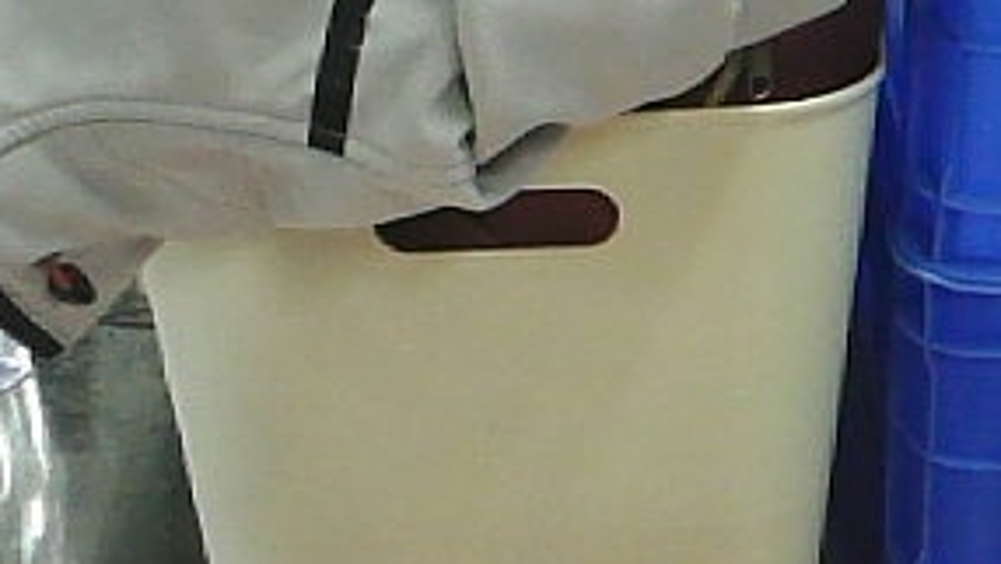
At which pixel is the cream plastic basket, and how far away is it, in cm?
(649, 425), 58.6 cm
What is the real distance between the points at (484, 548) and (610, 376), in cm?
8.2
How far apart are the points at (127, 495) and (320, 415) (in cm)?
22.9
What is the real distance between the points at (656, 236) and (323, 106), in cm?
15.0
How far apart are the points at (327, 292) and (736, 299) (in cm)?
13.2
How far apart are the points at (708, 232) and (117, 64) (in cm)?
19.7
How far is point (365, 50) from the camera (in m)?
0.426
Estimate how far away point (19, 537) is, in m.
0.732
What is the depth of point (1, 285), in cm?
45.3
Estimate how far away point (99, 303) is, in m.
0.484
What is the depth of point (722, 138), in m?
0.539
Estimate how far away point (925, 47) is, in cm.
57.5
